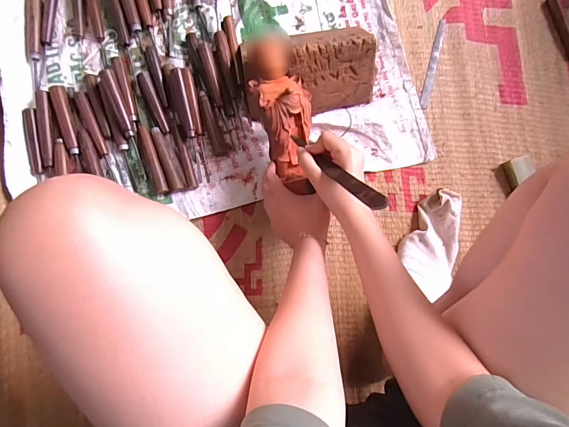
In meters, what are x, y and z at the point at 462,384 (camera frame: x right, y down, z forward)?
(0.154, 0.148, 0.317)

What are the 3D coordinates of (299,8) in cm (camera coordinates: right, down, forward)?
(2.6, -34.6, 62.0)

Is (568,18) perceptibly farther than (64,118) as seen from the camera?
Yes

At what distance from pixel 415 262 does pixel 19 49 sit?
0.71 metres

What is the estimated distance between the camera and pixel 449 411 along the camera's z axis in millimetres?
302

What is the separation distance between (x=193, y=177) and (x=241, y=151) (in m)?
0.09

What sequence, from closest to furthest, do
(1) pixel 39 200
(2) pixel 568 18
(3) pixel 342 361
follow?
(1) pixel 39 200 → (3) pixel 342 361 → (2) pixel 568 18

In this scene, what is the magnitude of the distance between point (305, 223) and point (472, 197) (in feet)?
1.04

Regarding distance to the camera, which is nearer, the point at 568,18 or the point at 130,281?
the point at 130,281

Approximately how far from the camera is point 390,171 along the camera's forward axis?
619mm

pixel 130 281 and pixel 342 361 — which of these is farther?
pixel 342 361

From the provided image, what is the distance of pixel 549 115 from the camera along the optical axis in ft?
2.10

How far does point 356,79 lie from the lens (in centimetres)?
58.7

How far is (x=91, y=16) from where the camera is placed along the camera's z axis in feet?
1.99

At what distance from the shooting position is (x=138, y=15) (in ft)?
1.98

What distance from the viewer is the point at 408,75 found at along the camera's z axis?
2.010ft

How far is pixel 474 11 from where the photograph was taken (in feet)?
2.12

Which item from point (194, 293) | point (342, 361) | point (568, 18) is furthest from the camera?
point (568, 18)

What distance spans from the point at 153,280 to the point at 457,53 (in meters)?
0.63

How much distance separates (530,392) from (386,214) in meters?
0.34

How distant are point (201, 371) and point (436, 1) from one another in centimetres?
69.2

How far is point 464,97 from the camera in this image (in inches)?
25.01

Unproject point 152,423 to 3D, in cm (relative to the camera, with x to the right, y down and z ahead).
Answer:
(-9.7, 15.5, 27.0)
